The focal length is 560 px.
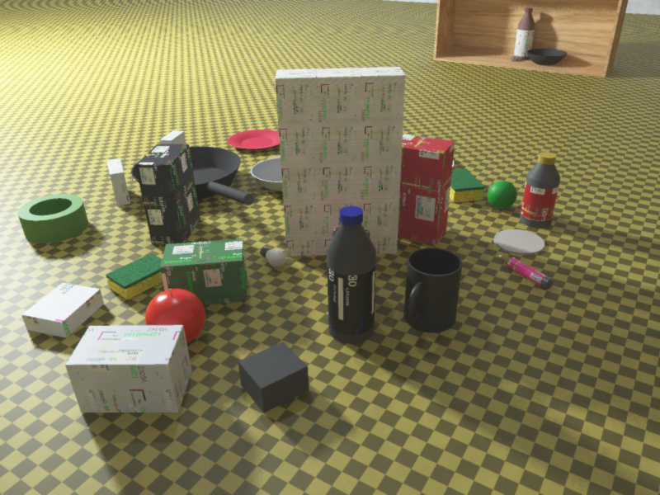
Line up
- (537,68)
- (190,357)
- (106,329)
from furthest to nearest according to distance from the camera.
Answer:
1. (537,68)
2. (190,357)
3. (106,329)

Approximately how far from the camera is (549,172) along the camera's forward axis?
1015 millimetres

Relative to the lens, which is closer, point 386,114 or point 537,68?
point 386,114

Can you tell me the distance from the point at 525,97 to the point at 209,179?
1.11 metres

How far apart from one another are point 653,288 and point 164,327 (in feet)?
2.43

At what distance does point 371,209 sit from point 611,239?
0.45 m

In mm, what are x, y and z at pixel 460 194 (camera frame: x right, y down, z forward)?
(269, -109, 1153)

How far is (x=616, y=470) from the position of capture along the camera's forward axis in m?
0.59

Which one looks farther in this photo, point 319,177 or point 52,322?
point 319,177

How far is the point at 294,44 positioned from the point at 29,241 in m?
1.94

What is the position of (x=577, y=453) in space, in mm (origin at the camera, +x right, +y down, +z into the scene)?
(271, 226, 615)

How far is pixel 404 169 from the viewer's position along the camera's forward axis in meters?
0.97

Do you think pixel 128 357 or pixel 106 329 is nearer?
pixel 128 357

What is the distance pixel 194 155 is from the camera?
1.35 metres

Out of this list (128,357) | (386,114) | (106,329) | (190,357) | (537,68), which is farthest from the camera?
(537,68)

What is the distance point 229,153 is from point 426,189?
21.66 inches

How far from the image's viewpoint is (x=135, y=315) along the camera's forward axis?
848mm

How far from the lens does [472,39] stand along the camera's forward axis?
2405mm

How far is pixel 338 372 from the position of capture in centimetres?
73.2

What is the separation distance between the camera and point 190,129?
1.61 metres

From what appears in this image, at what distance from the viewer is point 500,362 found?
29.25 inches

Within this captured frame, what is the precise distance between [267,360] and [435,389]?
0.697 ft

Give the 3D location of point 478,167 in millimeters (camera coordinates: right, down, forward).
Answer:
(351, -191, 1328)
